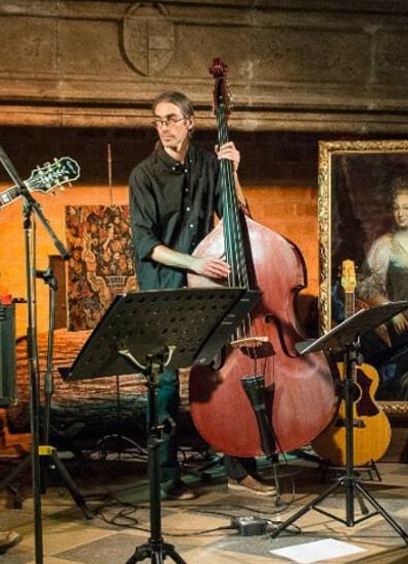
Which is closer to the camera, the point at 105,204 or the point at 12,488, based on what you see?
the point at 12,488

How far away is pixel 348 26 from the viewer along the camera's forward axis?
255 inches

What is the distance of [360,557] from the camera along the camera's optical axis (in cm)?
380

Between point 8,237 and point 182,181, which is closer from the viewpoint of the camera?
point 182,181

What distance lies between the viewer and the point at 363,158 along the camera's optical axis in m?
5.64

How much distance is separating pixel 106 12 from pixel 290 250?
8.72ft

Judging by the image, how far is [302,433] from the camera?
4.36 m

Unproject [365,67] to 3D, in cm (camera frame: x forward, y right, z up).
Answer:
(652, 114, 151)

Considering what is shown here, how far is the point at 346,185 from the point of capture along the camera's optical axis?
5649 millimetres

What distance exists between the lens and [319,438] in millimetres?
5163

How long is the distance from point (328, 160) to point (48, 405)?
228cm

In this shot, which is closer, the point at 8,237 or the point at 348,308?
the point at 348,308

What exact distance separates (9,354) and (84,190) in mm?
2064

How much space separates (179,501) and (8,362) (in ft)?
3.77

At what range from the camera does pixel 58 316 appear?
671cm

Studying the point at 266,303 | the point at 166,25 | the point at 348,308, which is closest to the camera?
the point at 266,303

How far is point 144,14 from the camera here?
6240 mm

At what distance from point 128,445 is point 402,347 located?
2000 mm

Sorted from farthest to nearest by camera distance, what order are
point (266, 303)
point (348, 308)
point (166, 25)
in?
point (166, 25), point (348, 308), point (266, 303)

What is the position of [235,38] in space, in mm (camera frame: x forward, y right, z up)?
(6406, 219, 1682)

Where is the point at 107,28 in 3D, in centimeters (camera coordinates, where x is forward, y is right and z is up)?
(625, -65, 171)

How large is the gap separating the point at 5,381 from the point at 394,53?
367 centimetres

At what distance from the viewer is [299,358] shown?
4.37m
